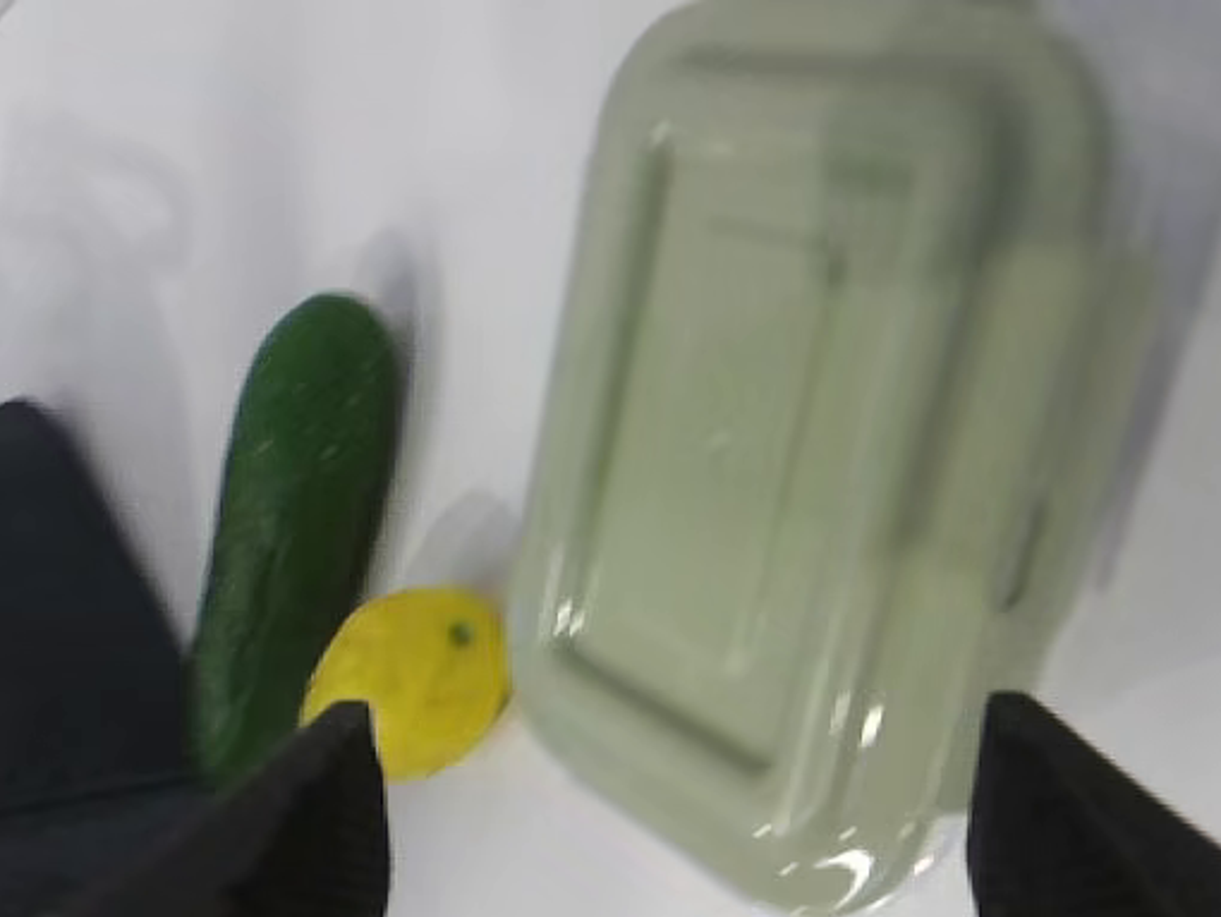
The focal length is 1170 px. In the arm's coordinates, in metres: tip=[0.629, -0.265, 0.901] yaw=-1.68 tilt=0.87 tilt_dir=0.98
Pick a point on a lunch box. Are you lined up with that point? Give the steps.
Lunch box: at (808, 441)
Going straight down, the gripper lands at: (1066, 669)
Offset right in the image ≈ -0.031 m
Offset up in the image ≈ 0.036 m
Image right, in the arm's axes = (cos(yaw), sin(yaw)) = (cos(-1.68), sin(-1.68)) = (-0.109, -0.994)
Image up, in the arm's axes = (-sin(yaw), cos(yaw)) = (0.994, -0.109)
Move = offset right × image right + offset up × image up = -0.031 × (-0.109, -0.994) + 0.036 × (0.994, -0.109) = (0.039, 0.027) m
Target = tip + move = (0.629, -0.265) + (0.039, 0.027) = (0.668, -0.238) m
Distance to move = √(0.039² + 0.027²) = 0.047 m
Lined up (within 0.02 m)? 0.047 ≥ 0.02, so no
